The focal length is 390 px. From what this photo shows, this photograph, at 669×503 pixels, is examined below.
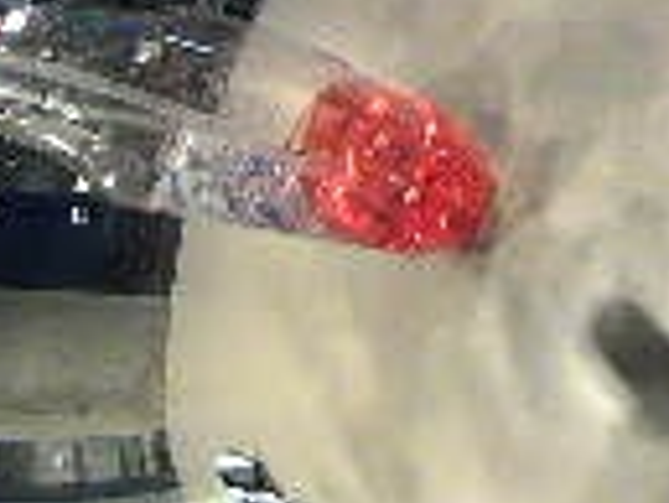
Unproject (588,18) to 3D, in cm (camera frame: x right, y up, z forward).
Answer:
(9.2, 10.4, 12.9)

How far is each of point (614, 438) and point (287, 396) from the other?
0.265 m

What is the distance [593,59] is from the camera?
0.124 m

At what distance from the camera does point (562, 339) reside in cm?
11.9

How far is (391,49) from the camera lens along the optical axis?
0.260 m

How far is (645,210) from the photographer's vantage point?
0.098 metres

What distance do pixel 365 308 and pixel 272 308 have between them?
0.148 meters

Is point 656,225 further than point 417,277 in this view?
No

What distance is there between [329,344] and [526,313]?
155mm

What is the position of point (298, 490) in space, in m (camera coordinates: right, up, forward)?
(-0.047, -0.186, 0.310)

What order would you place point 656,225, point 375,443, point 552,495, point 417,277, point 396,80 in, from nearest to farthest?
point 656,225, point 552,495, point 417,277, point 375,443, point 396,80

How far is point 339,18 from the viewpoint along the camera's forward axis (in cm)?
36.2

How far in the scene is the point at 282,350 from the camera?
0.335m

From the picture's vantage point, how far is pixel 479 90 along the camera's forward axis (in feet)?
0.580

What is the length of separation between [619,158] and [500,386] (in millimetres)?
101

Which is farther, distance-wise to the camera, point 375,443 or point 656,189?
point 375,443

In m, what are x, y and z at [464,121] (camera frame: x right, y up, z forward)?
(0.057, 0.064, 0.183)

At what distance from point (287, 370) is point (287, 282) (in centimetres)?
6.7

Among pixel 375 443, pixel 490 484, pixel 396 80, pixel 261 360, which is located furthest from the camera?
pixel 261 360

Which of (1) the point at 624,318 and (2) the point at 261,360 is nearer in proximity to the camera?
(1) the point at 624,318

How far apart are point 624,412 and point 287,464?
295mm

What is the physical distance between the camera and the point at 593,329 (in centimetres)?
10.9

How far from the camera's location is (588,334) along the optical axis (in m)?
0.110
